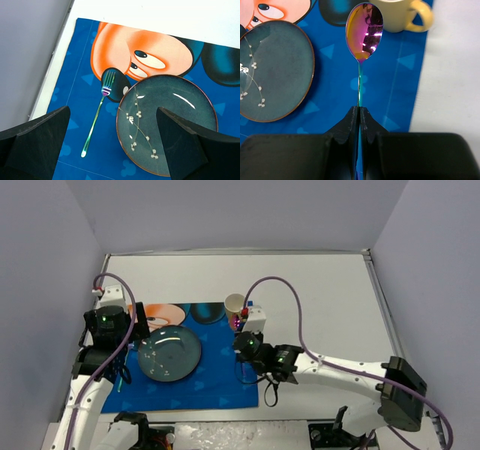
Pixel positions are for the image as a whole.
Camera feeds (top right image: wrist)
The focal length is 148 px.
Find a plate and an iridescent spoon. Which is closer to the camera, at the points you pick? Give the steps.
Plate: at (273, 71), depth ≈ 32.0 cm
Iridescent spoon: at (363, 31), depth ≈ 13.2 cm
Compare the depths: 13.2 < 32.0
Answer: iridescent spoon
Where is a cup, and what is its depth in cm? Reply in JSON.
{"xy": [401, 15], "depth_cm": 21.4}
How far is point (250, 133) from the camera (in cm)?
31.3
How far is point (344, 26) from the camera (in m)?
0.301
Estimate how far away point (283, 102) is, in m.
0.298
